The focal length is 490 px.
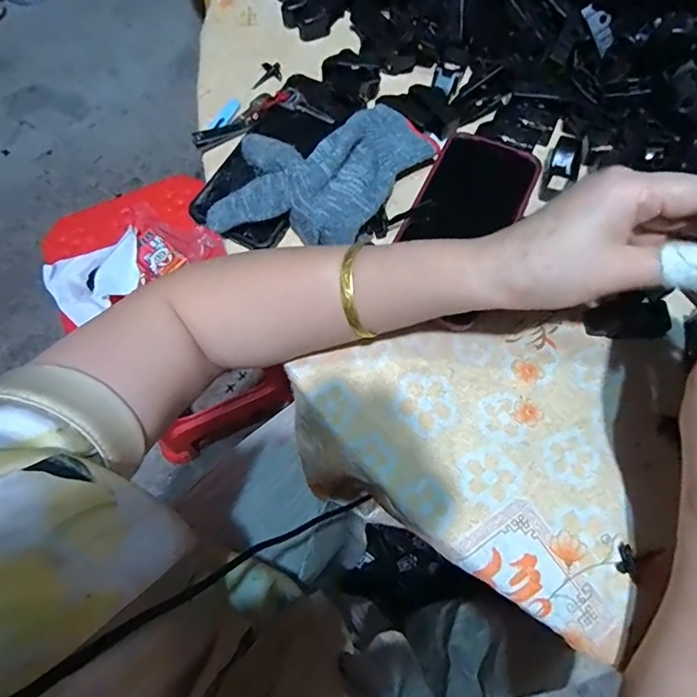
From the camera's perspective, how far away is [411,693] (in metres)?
0.492

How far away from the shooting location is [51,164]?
150.9 centimetres

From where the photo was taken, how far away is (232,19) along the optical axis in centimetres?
47.1

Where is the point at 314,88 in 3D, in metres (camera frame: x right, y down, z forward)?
(-0.029, -0.226, 0.422)

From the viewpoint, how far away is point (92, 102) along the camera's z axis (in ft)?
5.155

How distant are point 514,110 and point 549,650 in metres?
0.530

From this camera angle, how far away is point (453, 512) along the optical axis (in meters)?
0.303

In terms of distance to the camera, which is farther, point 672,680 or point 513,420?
point 513,420

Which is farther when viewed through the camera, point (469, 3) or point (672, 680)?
point (469, 3)

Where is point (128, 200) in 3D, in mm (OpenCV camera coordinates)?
(-357, -241, 789)

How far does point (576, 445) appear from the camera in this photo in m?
0.314

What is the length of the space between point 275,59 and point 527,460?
407 millimetres

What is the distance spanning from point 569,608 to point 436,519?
0.089 m

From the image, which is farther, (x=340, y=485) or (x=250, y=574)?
(x=340, y=485)

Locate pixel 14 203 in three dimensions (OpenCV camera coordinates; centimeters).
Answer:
(-99.7, -43.1, 145.0)

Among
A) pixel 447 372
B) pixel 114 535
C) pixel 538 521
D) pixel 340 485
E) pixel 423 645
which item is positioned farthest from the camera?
pixel 423 645

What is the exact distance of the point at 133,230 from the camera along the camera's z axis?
2.424 feet

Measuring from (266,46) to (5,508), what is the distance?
0.436m

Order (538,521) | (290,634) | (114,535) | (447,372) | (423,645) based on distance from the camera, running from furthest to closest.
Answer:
(423,645), (290,634), (447,372), (538,521), (114,535)

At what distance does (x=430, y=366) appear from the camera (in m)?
0.337

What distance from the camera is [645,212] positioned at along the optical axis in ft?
0.740

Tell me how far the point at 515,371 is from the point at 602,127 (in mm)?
217

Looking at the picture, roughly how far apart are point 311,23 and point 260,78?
0.073 metres
